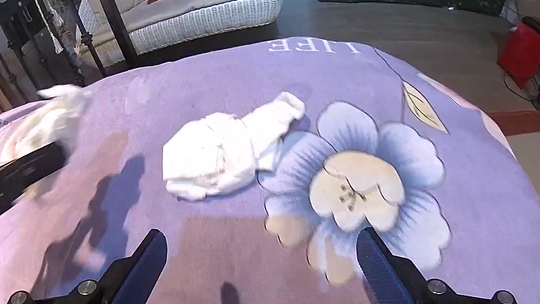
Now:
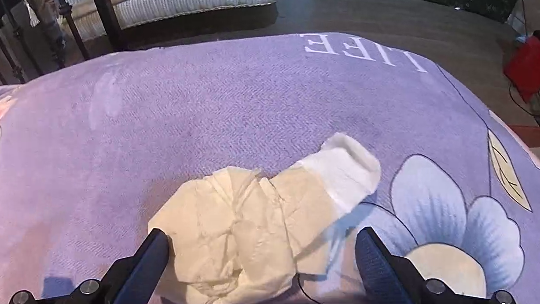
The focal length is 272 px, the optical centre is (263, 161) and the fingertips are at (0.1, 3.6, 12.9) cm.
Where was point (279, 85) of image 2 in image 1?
[248, 72]
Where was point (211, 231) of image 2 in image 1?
[207, 145]
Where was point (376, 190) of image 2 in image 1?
[307, 123]
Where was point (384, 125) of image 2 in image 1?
[317, 86]
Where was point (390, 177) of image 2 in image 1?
[317, 115]
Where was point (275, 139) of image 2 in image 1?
[244, 101]
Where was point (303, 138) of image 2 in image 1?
[261, 98]
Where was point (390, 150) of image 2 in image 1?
[319, 99]
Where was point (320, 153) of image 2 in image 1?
[270, 104]
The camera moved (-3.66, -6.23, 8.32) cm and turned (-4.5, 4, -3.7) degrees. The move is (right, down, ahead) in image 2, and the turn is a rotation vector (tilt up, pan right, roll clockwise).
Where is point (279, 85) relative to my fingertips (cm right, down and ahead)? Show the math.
Match in image 1: (248, 72)
Lens distortion: small
With the camera's turn undone = (248, 72) rotated by (4.5, -4, 3.7) degrees = (235, 46)
Disparity in x = 235 - 279 = -44 px
Pixels from centre = 235 - 263 = -28 px
Depth = (focal length · move right - pixels from centre · move ahead) / disparity = (272 · (-3.66) - (-28) · 8.32) / (-44) = (-995.52 - (-232.96)) / (-44) = -762.56 / (-44) = 17.3 cm
Right of the camera ≈ 1.0 cm
Down from the camera ≈ -5.0 cm
From the fingertips = (right, down, depth) - fingertips = (1.0, -5.0, 17.3) - (0.1, 3.6, 12.9) = (0.9, -8.6, 4.4) cm
Between the fingers? no
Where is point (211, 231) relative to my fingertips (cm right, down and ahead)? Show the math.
Match in image 1: (207, 145)
Lens distortion: small
With the camera's turn undone = (207, 145) rotated by (4.5, -4, 3.7) degrees = (188, 119)
Disparity in y = 119 - 231 = -112 px
Pixels from centre = 119 - 161 = -42 px
Depth = (focal length · move down - pixels from centre · move ahead) / disparity = (272 · (-6.23) - (-42) · 8.32) / (-112) = (-1694.56 - (-349.44)) / (-112) = -1345.12 / (-112) = 12.0 cm
Right of the camera ≈ -2.4 cm
Down from the camera ≈ 3.2 cm
From the fingertips = (right, down, depth) - fingertips = (-2.4, 3.2, 12.0) - (0.1, 3.6, 12.9) = (-2.5, -0.4, -0.9) cm
Between the fingers? maybe
